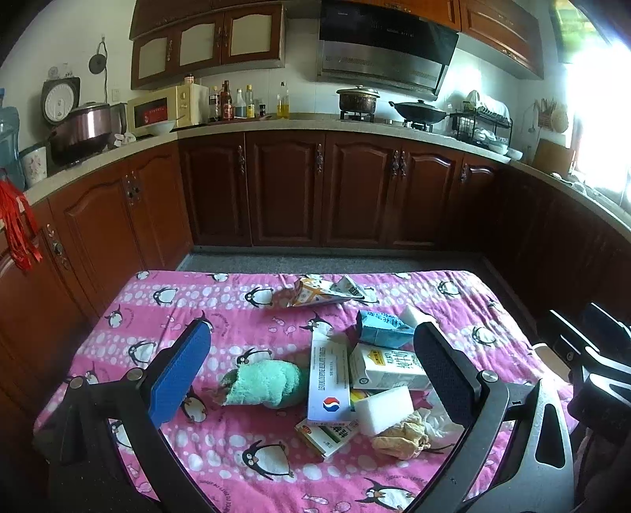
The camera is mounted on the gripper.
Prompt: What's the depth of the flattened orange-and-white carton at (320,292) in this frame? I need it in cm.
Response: Looks like 37.9 cm.

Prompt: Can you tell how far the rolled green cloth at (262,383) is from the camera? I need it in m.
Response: Somewhere near 0.224 m.

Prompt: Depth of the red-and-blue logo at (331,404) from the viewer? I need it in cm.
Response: Estimated at 22.6 cm.

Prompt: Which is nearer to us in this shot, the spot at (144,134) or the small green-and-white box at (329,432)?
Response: The small green-and-white box at (329,432) is closer.

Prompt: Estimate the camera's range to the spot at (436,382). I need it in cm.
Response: It's 8.3 cm away.

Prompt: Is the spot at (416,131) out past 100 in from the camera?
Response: No

